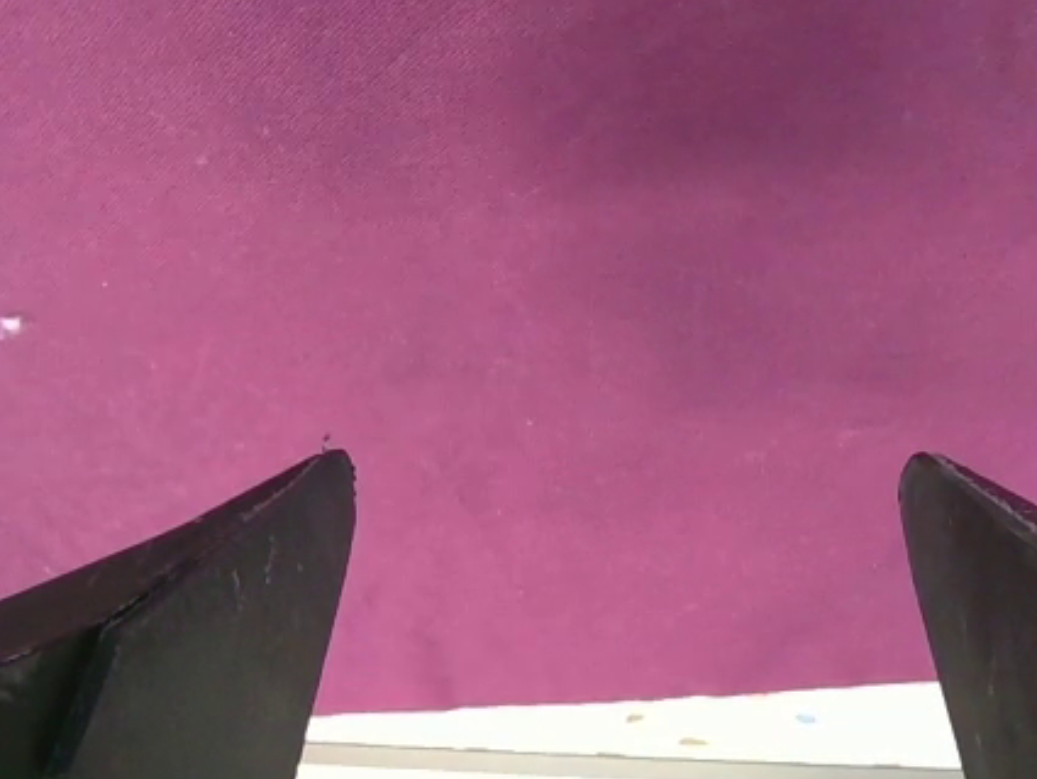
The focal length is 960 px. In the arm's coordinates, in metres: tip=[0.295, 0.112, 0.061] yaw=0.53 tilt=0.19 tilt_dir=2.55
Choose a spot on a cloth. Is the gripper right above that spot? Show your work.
Cloth: at (640, 145)
Where the gripper would land: (649, 277)
Gap right in the picture ≈ -0.003 m
Gap up in the picture ≈ 0.029 m
Picture right, in the arm's axes = (cos(yaw), sin(yaw)) = (cos(0.53), sin(0.53)) = (0.863, 0.506)
Picture up, in the arm's axes = (-sin(yaw), cos(yaw)) = (-0.506, 0.863)
Move = gap right × picture right + gap up × picture up = -0.003 × (0.863, 0.506) + 0.029 × (-0.506, 0.863) = (-0.017, 0.024) m
Goal = tip + move = (0.295, 0.112) + (-0.017, 0.024) = (0.278, 0.136) m
Length of the move = √((-0.017)² + 0.024²) = 0.029 m
Lined up (within 0.02 m)? 0.029 ≥ 0.02, so no
